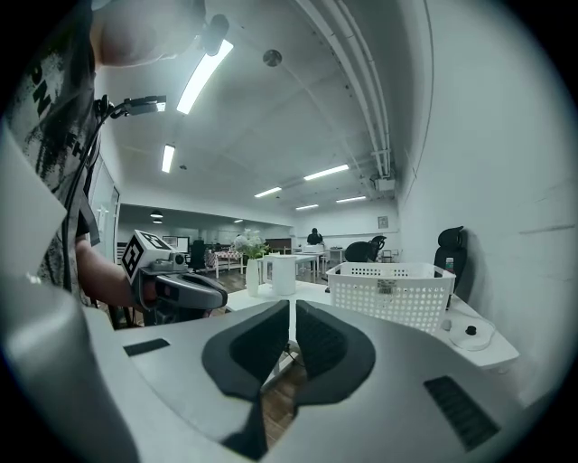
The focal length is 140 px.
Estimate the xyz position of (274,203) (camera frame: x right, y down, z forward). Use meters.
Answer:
(-0.830, -1.485, 6.802)

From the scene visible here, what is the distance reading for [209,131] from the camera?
2.63 m

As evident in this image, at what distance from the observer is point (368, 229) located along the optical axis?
5.53 m

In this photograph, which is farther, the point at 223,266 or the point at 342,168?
the point at 223,266

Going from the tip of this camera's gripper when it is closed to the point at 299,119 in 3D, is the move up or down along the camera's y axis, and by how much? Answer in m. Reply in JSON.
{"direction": "up", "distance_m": 2.552}

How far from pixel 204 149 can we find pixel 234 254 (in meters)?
3.48

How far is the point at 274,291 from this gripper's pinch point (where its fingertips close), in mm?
756

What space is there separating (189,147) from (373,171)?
5819 millimetres

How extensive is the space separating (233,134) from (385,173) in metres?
4.01

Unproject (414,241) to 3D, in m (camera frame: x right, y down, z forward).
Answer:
(2.766, 0.212, 2.418)

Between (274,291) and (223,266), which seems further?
(223,266)

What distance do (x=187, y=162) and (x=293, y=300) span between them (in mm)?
5288

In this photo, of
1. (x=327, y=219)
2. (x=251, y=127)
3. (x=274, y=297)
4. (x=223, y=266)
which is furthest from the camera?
(x=327, y=219)

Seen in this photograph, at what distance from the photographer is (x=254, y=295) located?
728mm

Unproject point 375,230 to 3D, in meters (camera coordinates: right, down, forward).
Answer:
(3.694, -0.096, 5.410)

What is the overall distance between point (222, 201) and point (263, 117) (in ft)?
11.88

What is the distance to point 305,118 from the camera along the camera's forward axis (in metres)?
2.48

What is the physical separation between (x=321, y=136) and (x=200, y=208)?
4.58m

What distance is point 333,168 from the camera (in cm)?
307.8

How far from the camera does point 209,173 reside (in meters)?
4.55

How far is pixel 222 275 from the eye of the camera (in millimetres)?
4237

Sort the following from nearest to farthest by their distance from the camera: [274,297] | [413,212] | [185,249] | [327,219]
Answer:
[274,297] < [413,212] < [185,249] < [327,219]

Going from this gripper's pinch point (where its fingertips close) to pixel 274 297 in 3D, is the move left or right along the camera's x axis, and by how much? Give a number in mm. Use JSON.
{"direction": "left", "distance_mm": 86}

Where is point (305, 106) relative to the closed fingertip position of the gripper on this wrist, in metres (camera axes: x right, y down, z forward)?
(0.313, -2.593, 2.064)

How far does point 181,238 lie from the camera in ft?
10.50

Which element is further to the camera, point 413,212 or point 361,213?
point 361,213

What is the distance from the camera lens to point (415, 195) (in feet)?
6.46
